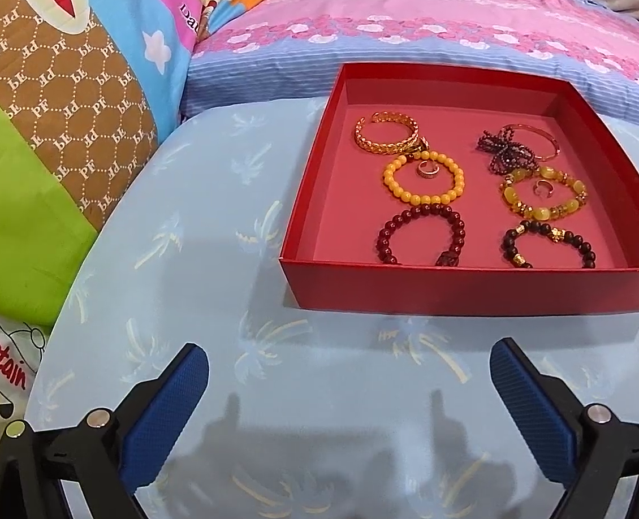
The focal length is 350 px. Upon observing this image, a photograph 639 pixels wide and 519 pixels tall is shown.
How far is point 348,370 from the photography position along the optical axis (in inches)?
7.03

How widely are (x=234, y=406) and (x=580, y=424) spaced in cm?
16.3

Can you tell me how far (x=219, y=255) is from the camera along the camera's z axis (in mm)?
239

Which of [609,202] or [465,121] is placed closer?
[609,202]

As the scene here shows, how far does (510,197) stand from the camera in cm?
22.5

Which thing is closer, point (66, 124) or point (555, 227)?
point (555, 227)

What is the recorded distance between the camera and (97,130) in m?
0.27

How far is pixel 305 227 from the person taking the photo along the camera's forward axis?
0.20 metres

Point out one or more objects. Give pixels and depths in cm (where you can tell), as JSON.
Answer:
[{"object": "orange bead bracelet", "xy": [423, 179]}, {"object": "pink-and-blue pillow", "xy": [458, 15], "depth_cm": 43.1}, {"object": "black-and-gold bead bracelet", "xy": [549, 245]}, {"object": "dark red bead bracelet", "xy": [422, 236]}, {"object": "yellow stone bracelet", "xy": [543, 193]}, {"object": "gold cuff", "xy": [387, 132], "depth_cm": 29.7}]

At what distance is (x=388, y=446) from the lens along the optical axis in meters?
0.15

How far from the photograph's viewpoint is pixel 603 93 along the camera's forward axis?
0.959ft

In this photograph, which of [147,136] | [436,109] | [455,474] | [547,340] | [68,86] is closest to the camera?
[455,474]

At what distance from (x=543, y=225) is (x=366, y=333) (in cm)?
14.5

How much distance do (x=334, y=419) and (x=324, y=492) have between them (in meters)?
0.04

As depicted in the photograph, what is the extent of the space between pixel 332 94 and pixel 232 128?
132mm

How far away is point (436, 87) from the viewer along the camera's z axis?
299 millimetres

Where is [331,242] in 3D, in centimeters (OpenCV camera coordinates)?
(0.8, -1.1, 22.9)

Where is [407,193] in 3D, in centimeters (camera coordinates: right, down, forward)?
(6.2, -4.7, 23.9)
